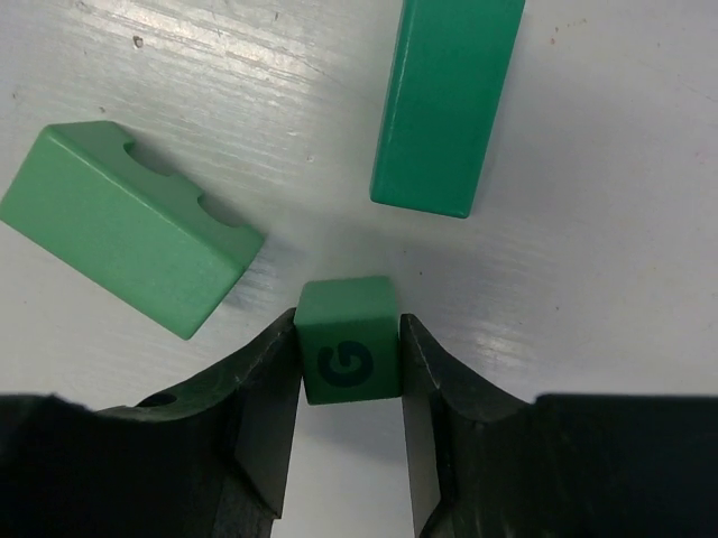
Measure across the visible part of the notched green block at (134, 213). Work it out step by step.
Physical span: about 3.4 cm
Edges: (90, 278), (161, 175)
Apparent span = sqrt((161 - 90)^2 + (278 - 175)^2) = 125 px
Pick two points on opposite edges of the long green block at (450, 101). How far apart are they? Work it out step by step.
Physical span: about 3.0 cm
Edges: (389, 90), (496, 110)
Apparent span = sqrt((496 - 389)^2 + (110 - 90)^2) = 109 px
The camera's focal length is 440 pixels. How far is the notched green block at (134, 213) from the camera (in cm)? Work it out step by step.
Distance = focal length * physical span / apparent span = 440 * 3.4 / 125 = 12.0 cm
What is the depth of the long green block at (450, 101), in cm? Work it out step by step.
Distance = focal length * physical span / apparent span = 440 * 3.0 / 109 = 12.1 cm
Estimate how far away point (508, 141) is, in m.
0.137
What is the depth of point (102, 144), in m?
0.115
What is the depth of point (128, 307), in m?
0.152
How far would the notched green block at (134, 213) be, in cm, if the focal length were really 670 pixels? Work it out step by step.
Distance = focal length * physical span / apparent span = 670 * 3.4 / 125 = 18.2 cm
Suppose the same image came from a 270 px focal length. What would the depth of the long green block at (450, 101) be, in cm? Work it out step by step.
Distance = focal length * physical span / apparent span = 270 * 3.0 / 109 = 7.4 cm
